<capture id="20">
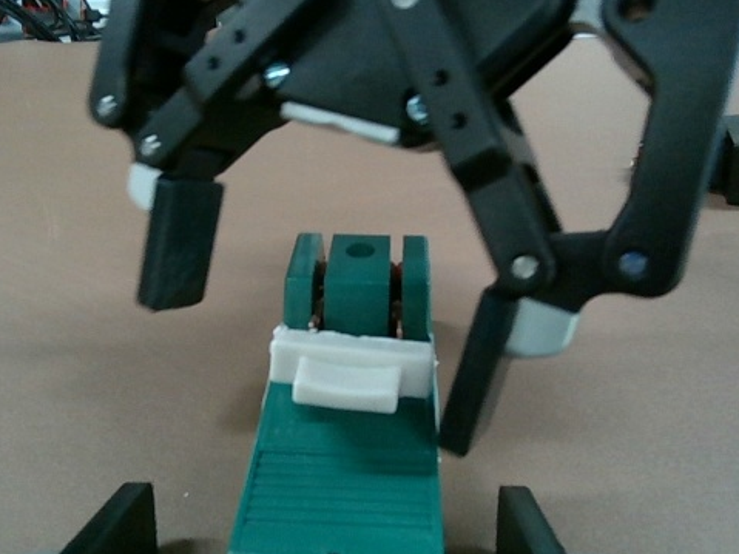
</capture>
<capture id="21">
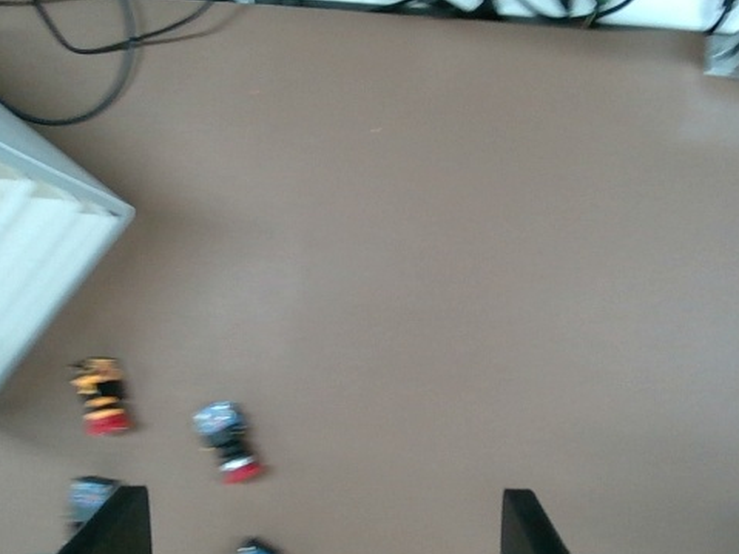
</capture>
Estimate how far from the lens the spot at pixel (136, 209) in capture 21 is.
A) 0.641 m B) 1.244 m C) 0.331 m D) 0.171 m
A) 0.641 m
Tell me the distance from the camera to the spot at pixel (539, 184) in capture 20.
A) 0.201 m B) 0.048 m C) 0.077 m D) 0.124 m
D) 0.124 m
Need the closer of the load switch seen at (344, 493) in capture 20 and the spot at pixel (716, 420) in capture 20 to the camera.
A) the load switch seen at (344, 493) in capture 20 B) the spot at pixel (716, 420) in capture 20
A) the load switch seen at (344, 493) in capture 20
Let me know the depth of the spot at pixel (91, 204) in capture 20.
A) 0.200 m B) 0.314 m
B) 0.314 m
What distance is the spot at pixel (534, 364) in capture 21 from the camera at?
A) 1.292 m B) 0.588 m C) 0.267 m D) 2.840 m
B) 0.588 m
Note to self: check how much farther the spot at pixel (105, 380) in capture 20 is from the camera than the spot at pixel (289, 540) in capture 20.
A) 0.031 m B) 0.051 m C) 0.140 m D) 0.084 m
D) 0.084 m
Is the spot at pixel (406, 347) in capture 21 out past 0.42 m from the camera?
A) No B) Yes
B) Yes
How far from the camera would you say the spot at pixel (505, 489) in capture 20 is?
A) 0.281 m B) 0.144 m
B) 0.144 m
